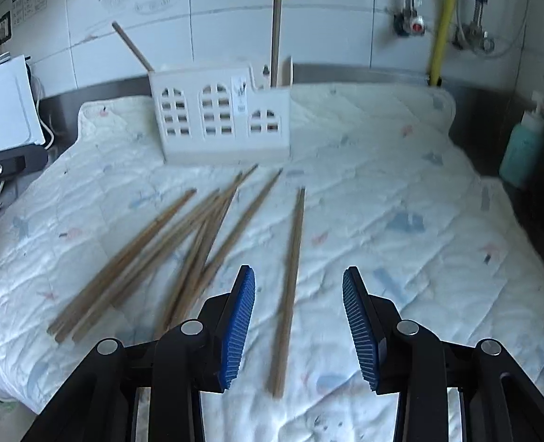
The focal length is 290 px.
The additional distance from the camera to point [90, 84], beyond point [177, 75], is 199 millimeters.
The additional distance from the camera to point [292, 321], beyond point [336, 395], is 48 millimeters.
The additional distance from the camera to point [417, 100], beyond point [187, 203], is 97 millimeters.
